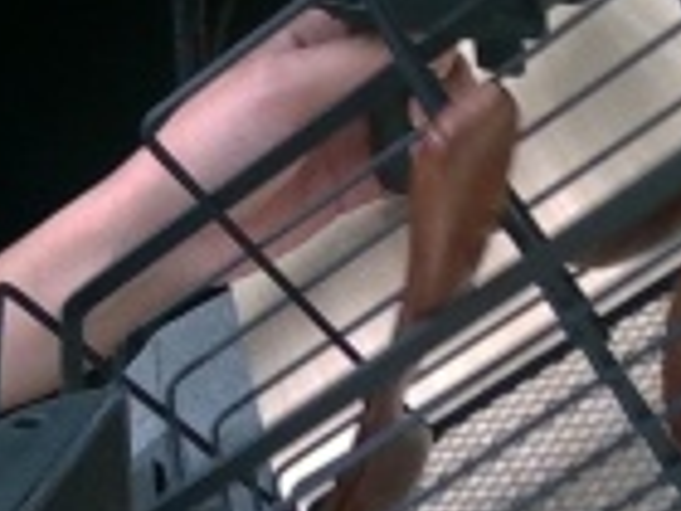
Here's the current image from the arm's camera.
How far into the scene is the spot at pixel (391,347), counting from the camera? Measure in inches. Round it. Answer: 7 in
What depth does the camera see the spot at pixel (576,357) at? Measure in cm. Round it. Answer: 32 cm
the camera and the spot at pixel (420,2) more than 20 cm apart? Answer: yes
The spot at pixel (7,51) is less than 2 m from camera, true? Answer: yes
